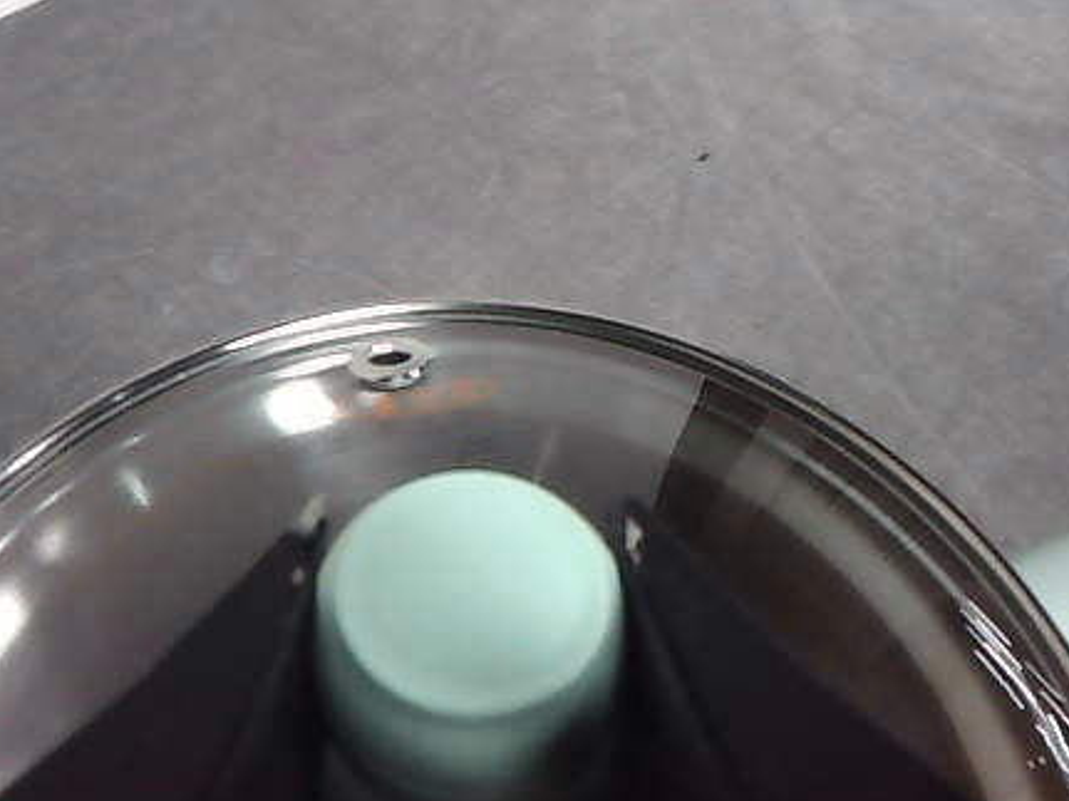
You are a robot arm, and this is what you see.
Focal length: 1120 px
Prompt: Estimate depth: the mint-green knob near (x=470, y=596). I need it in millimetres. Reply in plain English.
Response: From the viewpoint of this photo, the mint-green knob near (x=470, y=596) is 101 millimetres away.

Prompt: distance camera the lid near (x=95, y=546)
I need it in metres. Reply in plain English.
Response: The range from the camera to the lid near (x=95, y=546) is 0.164 metres.

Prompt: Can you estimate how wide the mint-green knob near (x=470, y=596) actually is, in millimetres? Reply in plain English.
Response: Measured across, the mint-green knob near (x=470, y=596) comes to 27 millimetres.

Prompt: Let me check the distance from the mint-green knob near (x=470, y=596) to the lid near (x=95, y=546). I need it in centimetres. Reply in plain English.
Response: The distance of the mint-green knob near (x=470, y=596) from the lid near (x=95, y=546) is about 8.4 centimetres.

